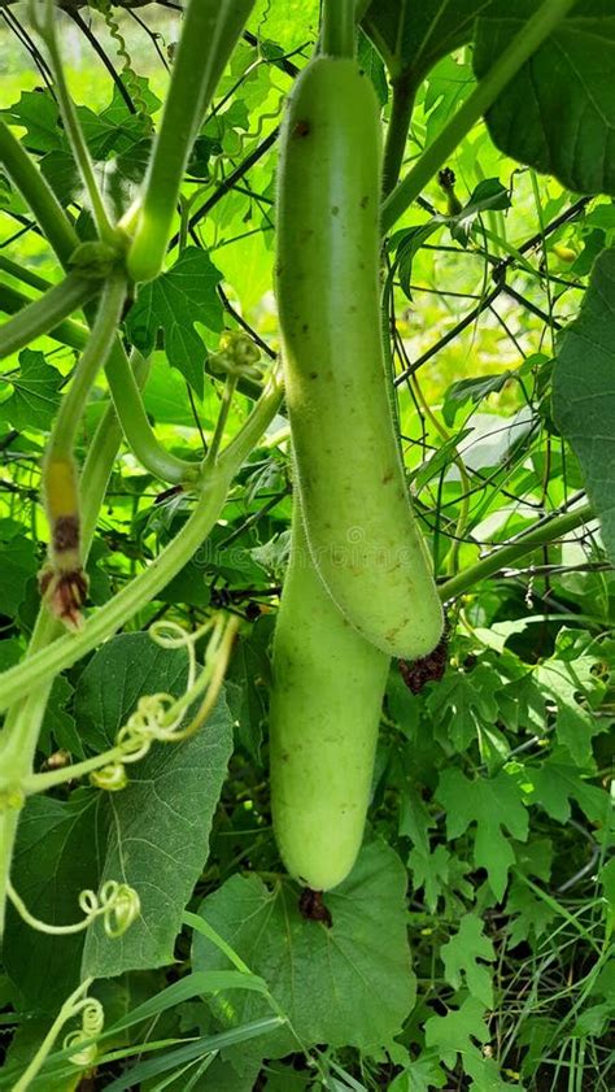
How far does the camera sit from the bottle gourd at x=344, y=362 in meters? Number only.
0.932
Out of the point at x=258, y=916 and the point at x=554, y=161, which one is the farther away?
point at x=258, y=916
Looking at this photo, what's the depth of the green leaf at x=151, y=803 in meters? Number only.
1.166
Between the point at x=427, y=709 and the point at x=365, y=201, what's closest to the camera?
point at x=365, y=201
